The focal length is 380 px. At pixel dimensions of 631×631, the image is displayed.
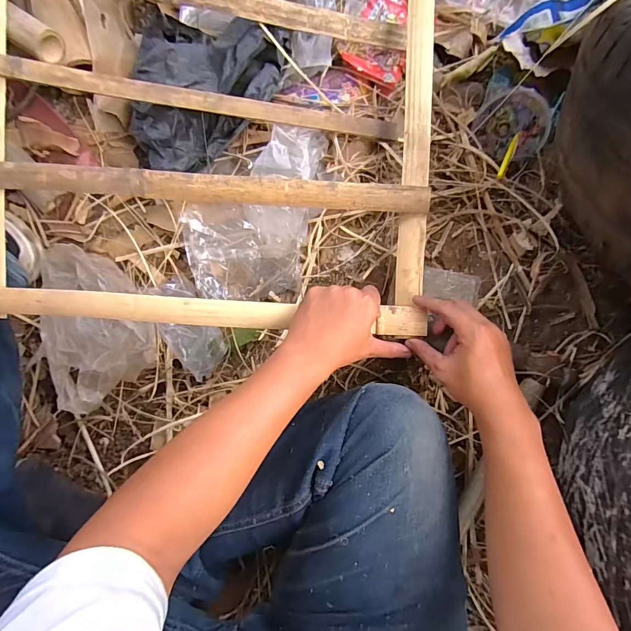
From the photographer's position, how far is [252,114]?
0.487 m

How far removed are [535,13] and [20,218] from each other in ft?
2.431

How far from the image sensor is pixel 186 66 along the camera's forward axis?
0.533 metres

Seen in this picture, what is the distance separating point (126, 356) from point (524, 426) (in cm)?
47.1

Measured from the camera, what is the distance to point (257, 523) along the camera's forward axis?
412 millimetres

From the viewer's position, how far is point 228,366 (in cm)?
53.1

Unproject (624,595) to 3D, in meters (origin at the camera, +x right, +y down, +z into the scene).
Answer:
(0.262, 0.237, 0.311)

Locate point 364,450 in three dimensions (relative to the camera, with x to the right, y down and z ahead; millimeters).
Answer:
(48, 132, 368)

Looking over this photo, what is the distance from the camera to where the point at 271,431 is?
342 mm

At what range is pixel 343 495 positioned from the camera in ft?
1.187

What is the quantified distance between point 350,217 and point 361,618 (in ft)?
1.491

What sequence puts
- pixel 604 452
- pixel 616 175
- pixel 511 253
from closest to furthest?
pixel 616 175 → pixel 604 452 → pixel 511 253

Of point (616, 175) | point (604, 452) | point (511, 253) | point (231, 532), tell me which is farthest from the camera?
point (511, 253)

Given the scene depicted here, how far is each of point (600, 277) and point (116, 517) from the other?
1.909 feet

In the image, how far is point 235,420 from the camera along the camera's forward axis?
324mm

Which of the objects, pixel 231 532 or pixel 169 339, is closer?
pixel 231 532

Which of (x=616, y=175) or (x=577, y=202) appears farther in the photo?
(x=577, y=202)

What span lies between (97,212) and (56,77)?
0.169m

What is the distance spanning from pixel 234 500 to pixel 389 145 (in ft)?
1.539

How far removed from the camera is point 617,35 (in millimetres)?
314

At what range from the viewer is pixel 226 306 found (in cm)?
42.9

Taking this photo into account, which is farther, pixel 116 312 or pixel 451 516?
pixel 116 312

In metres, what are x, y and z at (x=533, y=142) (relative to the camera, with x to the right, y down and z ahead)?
(0.280, -0.220, 0.487)
